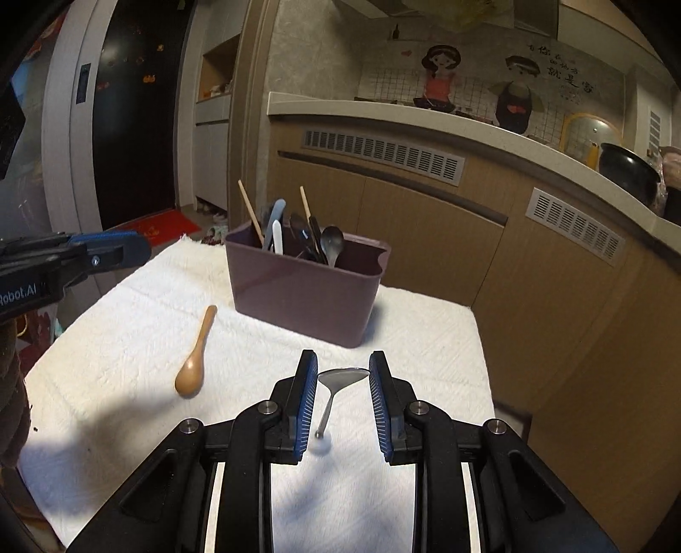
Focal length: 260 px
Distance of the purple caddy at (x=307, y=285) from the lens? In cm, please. about 27.8 cm
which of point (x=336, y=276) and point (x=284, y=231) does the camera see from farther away point (x=284, y=231)
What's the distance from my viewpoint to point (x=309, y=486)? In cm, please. about 17.3 cm
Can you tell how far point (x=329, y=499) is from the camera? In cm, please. about 16.5 cm
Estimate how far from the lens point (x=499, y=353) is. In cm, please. about 69.9 cm
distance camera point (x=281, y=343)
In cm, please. about 30.5 cm
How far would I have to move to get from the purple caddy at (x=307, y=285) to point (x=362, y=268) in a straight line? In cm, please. about 8.6 cm
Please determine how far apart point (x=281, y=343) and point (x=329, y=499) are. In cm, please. about 18.8 cm
